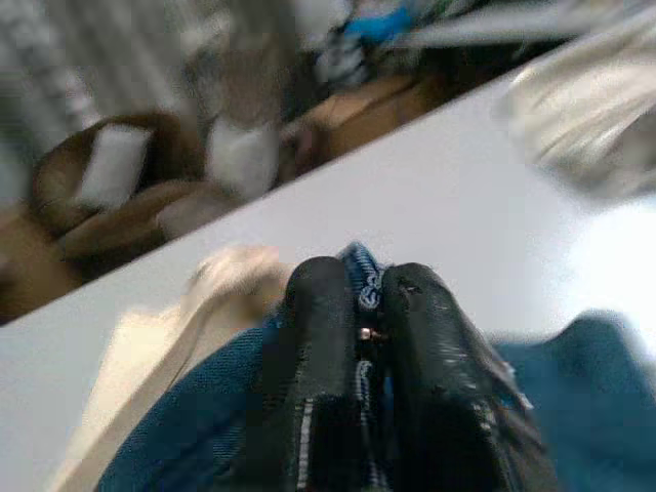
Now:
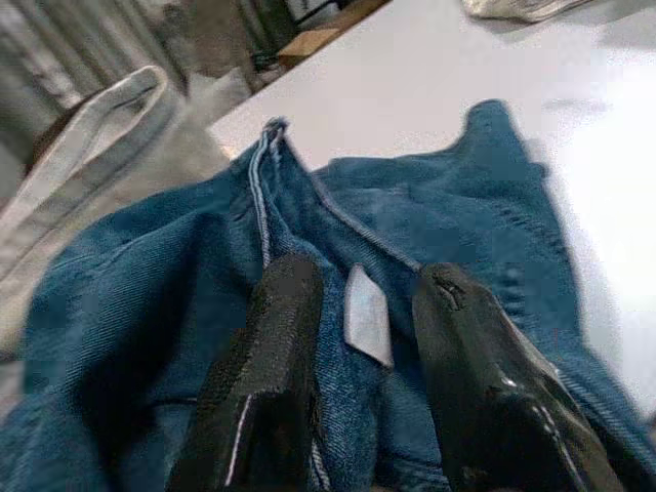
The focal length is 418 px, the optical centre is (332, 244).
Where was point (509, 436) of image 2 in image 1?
on the gripper
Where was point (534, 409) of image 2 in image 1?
on the gripper
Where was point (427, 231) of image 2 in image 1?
out of view
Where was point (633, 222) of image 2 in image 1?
out of view
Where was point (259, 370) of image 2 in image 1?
on the gripper
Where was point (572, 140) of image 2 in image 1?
out of view
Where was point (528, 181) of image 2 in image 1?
out of view
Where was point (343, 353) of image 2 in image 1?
on the gripper
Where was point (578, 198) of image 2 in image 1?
out of view
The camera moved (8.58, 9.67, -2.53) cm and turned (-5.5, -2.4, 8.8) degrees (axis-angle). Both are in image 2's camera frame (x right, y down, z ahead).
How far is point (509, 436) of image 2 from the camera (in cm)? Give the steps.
Same point in image 1: it moves with the camera, so can't triangulate
Depth ≈ 5.9 cm
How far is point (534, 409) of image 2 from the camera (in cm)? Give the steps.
Same point in image 1: it moves with the camera, so can't triangulate
Depth ≈ 5.7 cm
